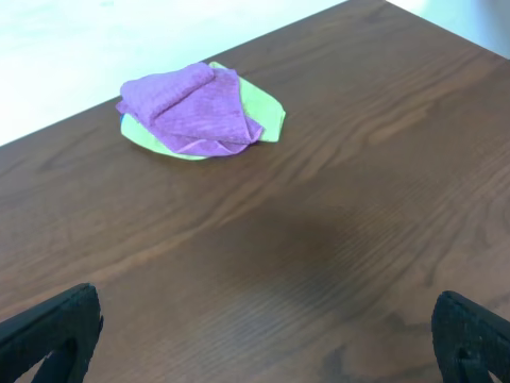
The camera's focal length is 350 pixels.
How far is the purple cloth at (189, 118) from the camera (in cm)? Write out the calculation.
Physical size ≈ 12.2 cm
Opposite edges: (177, 71), (199, 154)
Apparent size = √((199 − 177)² + (154 − 71)²) = 86 px
Distance from the camera = focal length × physical size ÷ apparent size = 350 × 12.2 ÷ 86 = 49.7 cm
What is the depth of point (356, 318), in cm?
32.4
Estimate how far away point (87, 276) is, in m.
0.39
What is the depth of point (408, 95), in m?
0.50
